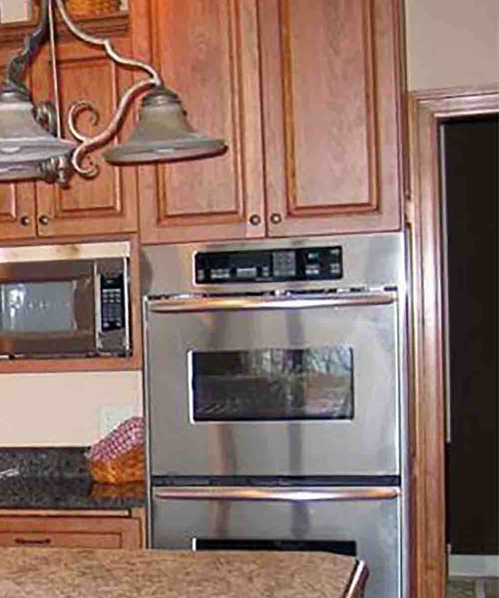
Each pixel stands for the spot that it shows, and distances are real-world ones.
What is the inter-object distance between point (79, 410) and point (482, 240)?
8.22 ft

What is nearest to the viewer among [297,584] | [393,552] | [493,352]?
[297,584]

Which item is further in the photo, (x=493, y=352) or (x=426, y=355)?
(x=493, y=352)

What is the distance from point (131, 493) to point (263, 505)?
43cm

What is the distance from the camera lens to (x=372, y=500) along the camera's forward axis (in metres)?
2.87

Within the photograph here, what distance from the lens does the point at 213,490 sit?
296 cm

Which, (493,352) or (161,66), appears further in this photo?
(493,352)

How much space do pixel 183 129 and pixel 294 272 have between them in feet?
3.60

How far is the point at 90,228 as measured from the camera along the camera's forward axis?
10.3ft

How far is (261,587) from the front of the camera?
4.75 ft

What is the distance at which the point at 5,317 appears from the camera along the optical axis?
3211 mm

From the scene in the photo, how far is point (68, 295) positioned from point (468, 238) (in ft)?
8.70

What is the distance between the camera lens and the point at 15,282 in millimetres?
3189

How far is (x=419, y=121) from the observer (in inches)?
129

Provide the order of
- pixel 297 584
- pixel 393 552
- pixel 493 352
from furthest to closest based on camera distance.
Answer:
1. pixel 493 352
2. pixel 393 552
3. pixel 297 584

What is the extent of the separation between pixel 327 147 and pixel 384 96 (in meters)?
0.22

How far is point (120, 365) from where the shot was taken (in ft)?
10.3

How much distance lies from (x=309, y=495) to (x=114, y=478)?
0.71 metres

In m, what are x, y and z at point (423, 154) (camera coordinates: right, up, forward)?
(0.58, 0.48, 3.28)

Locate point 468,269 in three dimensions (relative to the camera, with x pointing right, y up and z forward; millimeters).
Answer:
(1142, 155, 5145)

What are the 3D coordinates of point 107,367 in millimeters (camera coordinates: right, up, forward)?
(-455, -217, 3154)

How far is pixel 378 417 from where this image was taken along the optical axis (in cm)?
287
